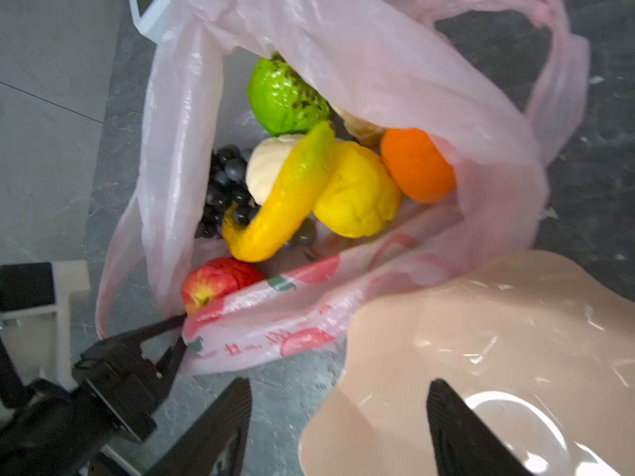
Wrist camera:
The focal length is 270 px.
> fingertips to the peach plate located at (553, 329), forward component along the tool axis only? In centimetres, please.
around 4.4 centimetres
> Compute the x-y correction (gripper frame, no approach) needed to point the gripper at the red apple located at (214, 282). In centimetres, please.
left by 10.4 centimetres / down by 4.6 centimetres
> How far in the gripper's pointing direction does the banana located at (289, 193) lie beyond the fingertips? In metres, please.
around 0.107 metres
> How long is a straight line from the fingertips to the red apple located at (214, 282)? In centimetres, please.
around 17.1 centimetres
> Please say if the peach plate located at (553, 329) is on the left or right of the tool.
right
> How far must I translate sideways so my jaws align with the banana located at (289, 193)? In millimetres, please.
left by 31 millimetres
